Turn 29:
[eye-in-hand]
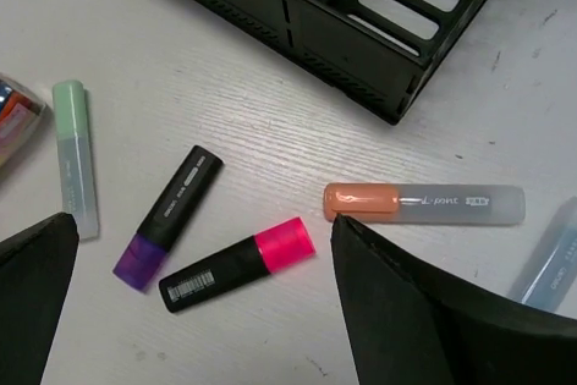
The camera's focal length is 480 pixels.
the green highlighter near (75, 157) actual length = 11.8 cm
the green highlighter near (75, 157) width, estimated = 2.4 cm
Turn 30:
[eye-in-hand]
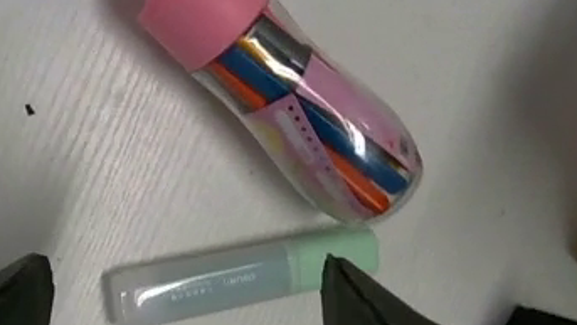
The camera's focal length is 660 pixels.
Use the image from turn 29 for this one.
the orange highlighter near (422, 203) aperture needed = 2.4 cm
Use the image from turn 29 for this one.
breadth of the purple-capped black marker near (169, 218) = 2.6 cm
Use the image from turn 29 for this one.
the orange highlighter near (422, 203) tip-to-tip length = 11.9 cm
